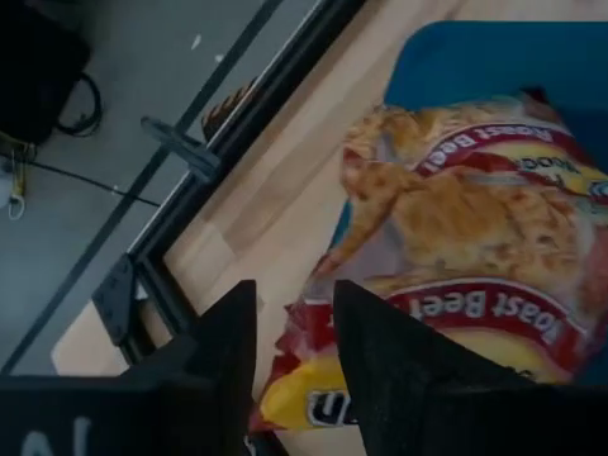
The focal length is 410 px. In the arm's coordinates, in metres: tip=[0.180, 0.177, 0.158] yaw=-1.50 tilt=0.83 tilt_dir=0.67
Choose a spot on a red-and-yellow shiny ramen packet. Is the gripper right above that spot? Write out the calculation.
Red-and-yellow shiny ramen packet: pixel (490, 267)
Where the gripper would land: (432, 335)
Gap right in the picture: about 0.042 m
Gap up in the picture: about 0.020 m
Picture right, in the arm's axes = (cos(yaw), sin(yaw)) = (cos(-1.50), sin(-1.50)) = (0.071, -0.997)
Picture up, in the arm's axes = (-sin(yaw), cos(yaw)) = (0.997, 0.071)
Move = gap right * picture right + gap up * picture up = 0.042 * (0.071, -0.997) + 0.020 * (0.997, 0.071) = (0.023, -0.040) m
Goal = tip + move = (0.180, 0.177) + (0.023, -0.040) = (0.203, 0.137) m
Distance to move = sqrt(0.023^2 + (-0.040)^2) = 0.046 m
Lined up (within 0.02 m)? 0.046 >= 0.02, so no
